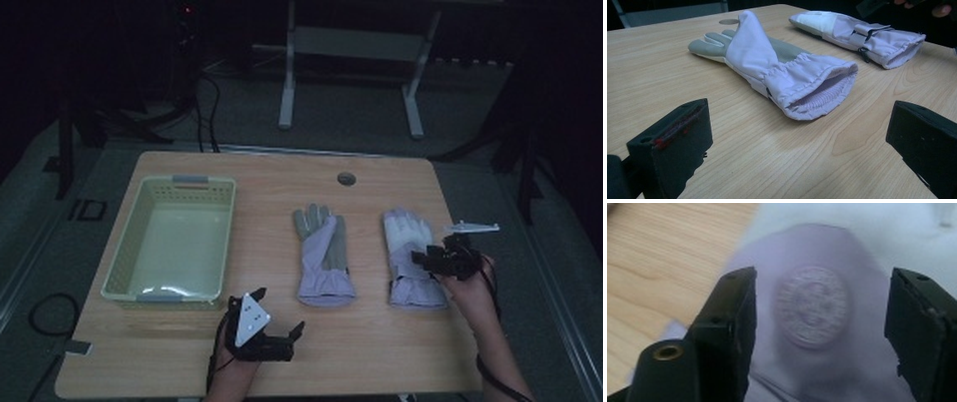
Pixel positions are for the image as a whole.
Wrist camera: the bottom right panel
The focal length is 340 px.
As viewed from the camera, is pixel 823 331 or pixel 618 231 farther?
pixel 618 231

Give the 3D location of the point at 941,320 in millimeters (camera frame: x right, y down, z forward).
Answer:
(33, 4, 69)

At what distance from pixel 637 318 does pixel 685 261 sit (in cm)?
3.9

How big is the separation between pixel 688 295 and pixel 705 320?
0.356ft

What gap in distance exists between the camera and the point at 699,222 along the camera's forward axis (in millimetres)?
193

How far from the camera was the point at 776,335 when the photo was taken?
0.122 meters

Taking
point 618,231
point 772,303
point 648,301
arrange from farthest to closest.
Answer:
point 618,231 > point 648,301 > point 772,303

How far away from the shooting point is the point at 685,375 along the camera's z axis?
0.063 metres

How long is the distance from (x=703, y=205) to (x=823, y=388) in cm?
13.6

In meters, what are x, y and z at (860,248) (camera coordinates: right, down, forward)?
(0.029, -0.020, 0.122)

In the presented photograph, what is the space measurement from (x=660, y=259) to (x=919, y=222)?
0.446ft

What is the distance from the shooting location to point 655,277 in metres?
0.184

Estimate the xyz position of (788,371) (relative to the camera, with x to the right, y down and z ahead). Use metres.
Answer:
(0.002, 0.023, 0.115)

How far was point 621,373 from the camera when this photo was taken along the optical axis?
0.547ft

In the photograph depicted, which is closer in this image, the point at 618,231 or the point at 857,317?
the point at 857,317

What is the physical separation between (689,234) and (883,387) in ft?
0.448

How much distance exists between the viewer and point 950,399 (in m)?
0.071

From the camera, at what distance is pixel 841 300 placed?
4.40 inches

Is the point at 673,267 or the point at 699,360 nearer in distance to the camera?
the point at 699,360

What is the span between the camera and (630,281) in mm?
186

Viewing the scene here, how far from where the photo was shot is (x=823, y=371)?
11.0 cm

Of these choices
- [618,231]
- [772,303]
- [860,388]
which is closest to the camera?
[860,388]
